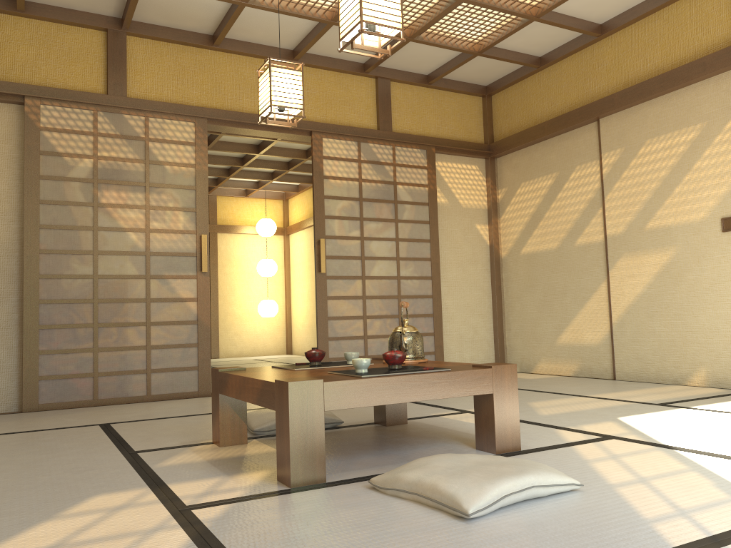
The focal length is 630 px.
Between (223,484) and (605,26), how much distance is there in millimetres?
4903

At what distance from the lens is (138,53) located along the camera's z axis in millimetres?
5084

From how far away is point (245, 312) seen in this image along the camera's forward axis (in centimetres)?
1141

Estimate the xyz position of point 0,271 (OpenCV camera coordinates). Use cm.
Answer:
(-260, -2, 450)

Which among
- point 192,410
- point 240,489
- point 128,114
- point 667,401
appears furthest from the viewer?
point 128,114

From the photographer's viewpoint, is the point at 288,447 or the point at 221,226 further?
the point at 221,226

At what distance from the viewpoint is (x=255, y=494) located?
6.68 ft

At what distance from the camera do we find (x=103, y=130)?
4.82 metres

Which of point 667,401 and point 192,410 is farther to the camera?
point 192,410

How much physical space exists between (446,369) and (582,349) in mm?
3563

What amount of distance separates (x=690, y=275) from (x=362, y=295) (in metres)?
2.67

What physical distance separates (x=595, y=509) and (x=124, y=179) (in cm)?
421

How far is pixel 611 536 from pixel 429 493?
0.51m

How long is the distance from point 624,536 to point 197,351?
3988mm

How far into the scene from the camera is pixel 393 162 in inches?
237

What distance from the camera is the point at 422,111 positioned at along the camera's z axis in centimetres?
637

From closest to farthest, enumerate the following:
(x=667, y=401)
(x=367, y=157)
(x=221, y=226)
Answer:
(x=667, y=401) < (x=367, y=157) < (x=221, y=226)

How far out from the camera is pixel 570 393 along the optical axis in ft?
14.4

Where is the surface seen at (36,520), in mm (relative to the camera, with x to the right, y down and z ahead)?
(-955, 715, 1835)

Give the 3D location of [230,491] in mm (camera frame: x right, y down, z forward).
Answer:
(-444, 716, 2080)

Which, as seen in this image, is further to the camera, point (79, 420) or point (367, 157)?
point (367, 157)

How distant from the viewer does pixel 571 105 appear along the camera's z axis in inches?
226

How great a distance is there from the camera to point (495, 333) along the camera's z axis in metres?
6.53
